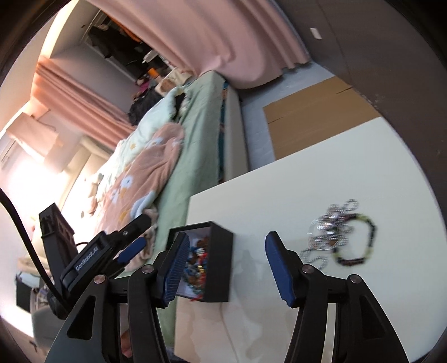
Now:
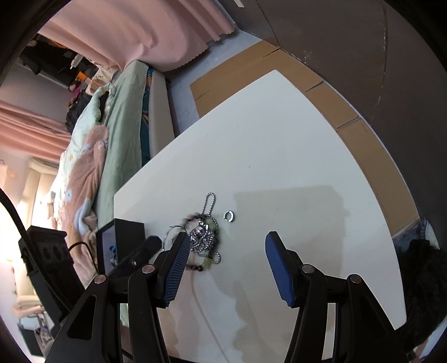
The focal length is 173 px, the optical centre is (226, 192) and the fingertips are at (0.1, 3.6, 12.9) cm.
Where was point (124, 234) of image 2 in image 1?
[217, 239]
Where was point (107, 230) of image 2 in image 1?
[188, 231]
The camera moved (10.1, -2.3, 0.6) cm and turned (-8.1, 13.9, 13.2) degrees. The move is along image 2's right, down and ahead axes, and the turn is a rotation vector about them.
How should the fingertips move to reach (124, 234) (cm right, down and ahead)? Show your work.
Same point in image 1: (217, 239)
Lens distortion: too large to triangulate
Depth by eye ≈ 23.0 cm
Right of the camera ≈ -15.9 cm
Down from the camera ≈ 6.5 cm
From the fingertips = (right, down, depth) − fingertips = (-15.9, 6.5, 23.0) − (0.1, 3.6, 12.9) = (-16.0, 2.9, 10.1) cm
Between the fingers? no
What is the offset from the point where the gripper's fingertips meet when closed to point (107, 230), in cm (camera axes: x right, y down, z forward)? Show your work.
Same point in image 1: (188, 231)
Lens distortion: too large to triangulate
Depth by eye ≈ 26.3 cm
Right of the camera ≈ -22.2 cm
Down from the camera ≈ 7.2 cm
From the fingertips = (right, down, depth) − fingertips = (-22.2, 7.2, 26.3) − (0.1, 3.6, 12.9) = (-22.3, 3.6, 13.4) cm
Between the fingers? no
